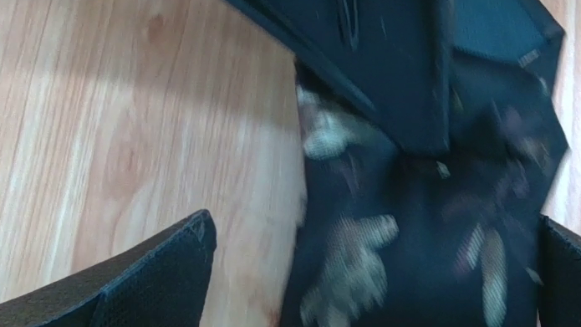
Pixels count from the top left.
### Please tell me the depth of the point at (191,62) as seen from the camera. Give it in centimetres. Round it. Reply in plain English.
The distance between the lens and the point at (191,62) is 19 cm.

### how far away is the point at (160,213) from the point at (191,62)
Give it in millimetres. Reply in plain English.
Between the point at (191,62) and the point at (160,213), the distance is 51 mm.

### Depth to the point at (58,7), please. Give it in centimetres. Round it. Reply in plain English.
The z-distance from the camera to the point at (58,7) is 20 cm.

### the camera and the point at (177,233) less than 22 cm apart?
yep

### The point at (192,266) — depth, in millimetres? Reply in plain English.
Relative to the camera, the point at (192,266) sits at a depth of 139 mm.

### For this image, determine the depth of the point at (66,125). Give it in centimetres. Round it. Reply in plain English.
The distance between the lens and the point at (66,125) is 19 cm.

